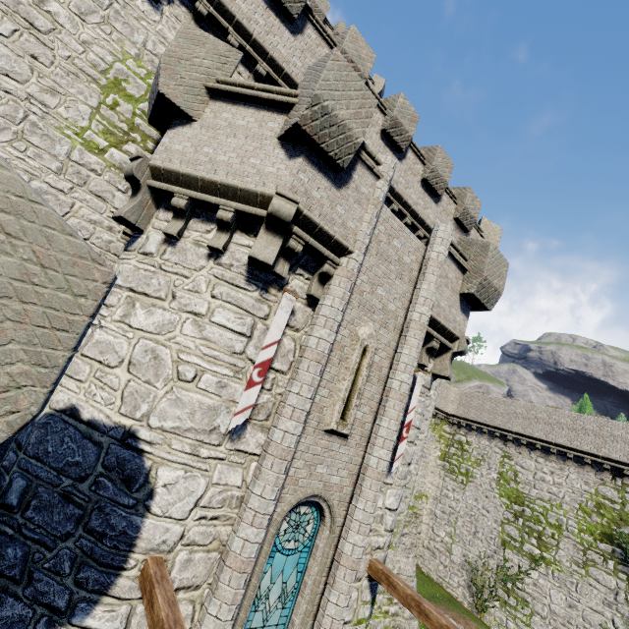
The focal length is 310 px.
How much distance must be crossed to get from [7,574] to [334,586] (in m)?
6.03

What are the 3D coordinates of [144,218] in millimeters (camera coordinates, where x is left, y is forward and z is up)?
(3622, 6719, 2047)

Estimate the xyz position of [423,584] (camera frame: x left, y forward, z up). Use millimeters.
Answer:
(-8142, 23578, -20226)

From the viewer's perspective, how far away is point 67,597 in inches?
191

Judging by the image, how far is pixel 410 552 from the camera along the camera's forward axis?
1046 inches

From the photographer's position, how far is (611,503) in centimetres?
2064

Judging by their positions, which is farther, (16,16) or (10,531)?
(16,16)

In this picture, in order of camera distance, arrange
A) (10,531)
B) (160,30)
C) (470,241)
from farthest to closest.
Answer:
(470,241)
(160,30)
(10,531)

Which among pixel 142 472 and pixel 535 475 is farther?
pixel 535 475

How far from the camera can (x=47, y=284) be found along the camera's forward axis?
2297mm

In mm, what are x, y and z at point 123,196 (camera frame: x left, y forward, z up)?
(4753, 7820, 2945)

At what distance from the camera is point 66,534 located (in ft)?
16.8

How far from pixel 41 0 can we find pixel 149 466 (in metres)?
10.1

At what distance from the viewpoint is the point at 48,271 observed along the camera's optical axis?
7.54ft

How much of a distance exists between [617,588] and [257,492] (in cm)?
2693

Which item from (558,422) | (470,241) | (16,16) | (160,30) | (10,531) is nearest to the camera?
(10,531)

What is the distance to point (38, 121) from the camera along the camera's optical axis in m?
6.88

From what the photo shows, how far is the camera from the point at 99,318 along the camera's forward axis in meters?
6.22

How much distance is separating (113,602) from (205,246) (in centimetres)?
618

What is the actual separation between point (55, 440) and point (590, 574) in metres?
30.1

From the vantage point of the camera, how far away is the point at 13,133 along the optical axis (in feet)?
21.8

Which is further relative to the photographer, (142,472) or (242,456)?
(242,456)

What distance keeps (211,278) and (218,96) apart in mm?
4236
